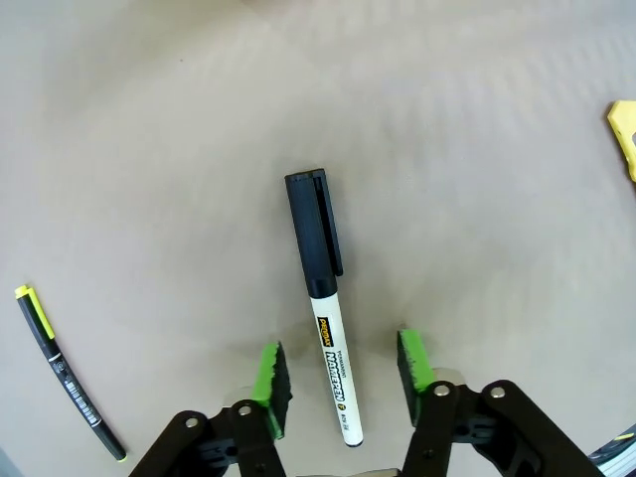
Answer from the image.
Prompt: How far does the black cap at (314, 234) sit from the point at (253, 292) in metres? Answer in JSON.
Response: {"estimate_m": 0.042}

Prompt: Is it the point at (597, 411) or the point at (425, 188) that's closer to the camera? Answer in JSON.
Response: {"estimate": "point at (425, 188)"}

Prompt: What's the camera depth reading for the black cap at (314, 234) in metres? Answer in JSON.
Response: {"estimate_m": 0.138}

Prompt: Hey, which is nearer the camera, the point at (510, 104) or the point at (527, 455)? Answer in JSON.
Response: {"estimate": "point at (527, 455)"}

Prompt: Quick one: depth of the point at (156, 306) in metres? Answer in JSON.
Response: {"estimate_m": 0.163}

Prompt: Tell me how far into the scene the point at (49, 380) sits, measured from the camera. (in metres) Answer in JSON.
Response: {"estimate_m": 0.187}

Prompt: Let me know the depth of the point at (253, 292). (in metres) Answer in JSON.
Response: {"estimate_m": 0.157}

